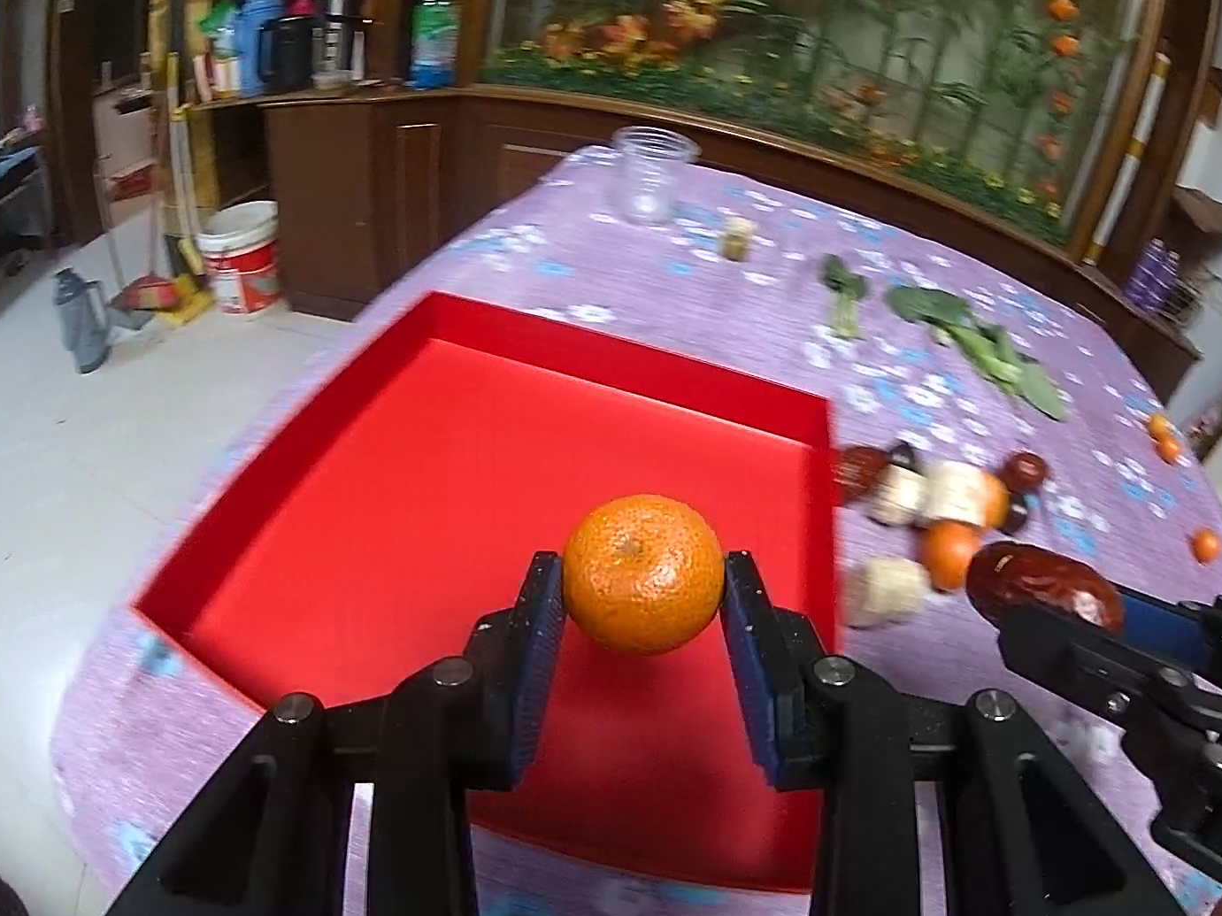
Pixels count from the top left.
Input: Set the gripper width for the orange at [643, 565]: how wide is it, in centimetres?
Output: Approximately 3 cm.
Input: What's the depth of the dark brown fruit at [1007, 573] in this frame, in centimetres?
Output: It's roughly 11 cm from the lens.
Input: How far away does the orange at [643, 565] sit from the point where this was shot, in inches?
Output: Roughly 4 in.
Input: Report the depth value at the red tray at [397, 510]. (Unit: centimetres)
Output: The depth is 21 cm.
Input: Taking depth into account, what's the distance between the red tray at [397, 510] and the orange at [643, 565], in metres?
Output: Estimated: 0.15 m.
